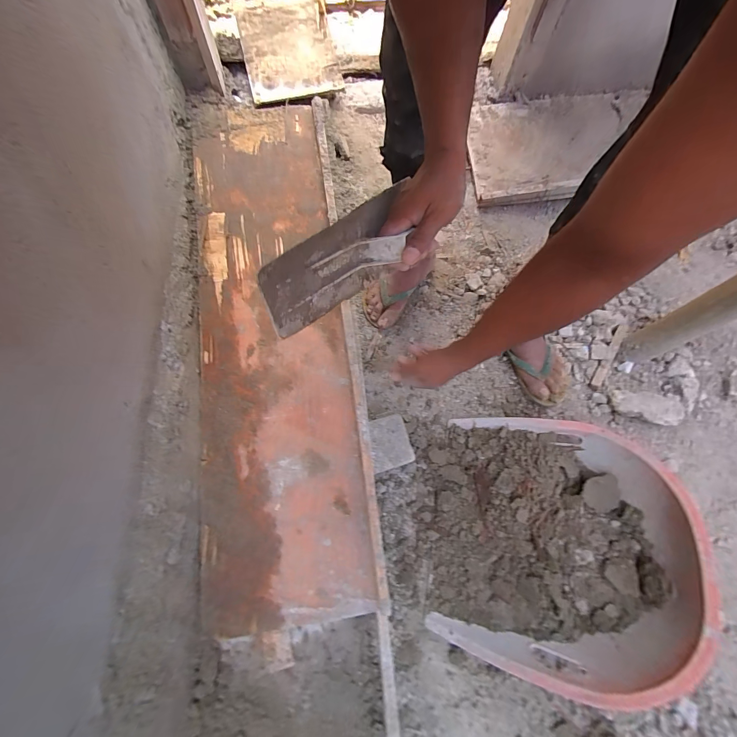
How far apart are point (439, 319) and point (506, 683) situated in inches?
28.48

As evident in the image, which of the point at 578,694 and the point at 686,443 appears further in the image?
the point at 686,443

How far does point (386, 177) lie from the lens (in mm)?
859

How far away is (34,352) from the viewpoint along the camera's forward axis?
0.351 metres

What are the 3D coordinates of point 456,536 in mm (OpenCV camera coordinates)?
(168, 322, 614)

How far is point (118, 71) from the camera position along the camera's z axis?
0.545 meters

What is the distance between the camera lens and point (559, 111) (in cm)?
92.4

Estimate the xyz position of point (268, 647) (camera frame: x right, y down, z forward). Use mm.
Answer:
(-164, 458, 528)

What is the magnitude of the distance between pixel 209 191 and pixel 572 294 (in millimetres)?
773

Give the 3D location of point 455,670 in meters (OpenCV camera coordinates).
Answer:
(0.153, 0.531, 0.565)

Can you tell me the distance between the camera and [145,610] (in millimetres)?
440

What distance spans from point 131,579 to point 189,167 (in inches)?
33.25

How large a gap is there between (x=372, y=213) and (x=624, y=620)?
781 millimetres

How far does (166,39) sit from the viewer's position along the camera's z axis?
734 mm

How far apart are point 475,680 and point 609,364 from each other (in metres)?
0.706

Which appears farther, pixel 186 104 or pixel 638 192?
pixel 186 104

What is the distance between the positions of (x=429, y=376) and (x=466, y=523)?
300mm

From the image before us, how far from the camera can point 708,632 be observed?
46.4 cm

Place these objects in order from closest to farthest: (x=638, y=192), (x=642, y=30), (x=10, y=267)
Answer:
(x=638, y=192)
(x=10, y=267)
(x=642, y=30)

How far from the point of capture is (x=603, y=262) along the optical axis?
0.935ft

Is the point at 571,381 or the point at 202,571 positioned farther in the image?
the point at 571,381

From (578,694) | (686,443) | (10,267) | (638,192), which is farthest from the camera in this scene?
(686,443)

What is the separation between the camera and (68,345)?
39.8cm
